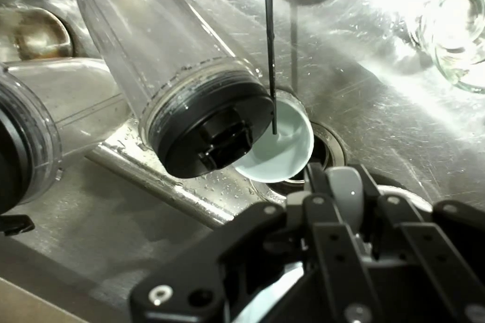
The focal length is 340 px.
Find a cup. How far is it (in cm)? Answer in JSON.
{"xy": [276, 158], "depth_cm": 37.0}
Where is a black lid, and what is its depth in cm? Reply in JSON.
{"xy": [208, 133], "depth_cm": 22.2}
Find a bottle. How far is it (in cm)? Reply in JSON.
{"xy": [187, 78], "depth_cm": 22.8}
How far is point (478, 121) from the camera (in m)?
0.365
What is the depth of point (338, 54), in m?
0.357
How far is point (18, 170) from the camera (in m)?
0.210
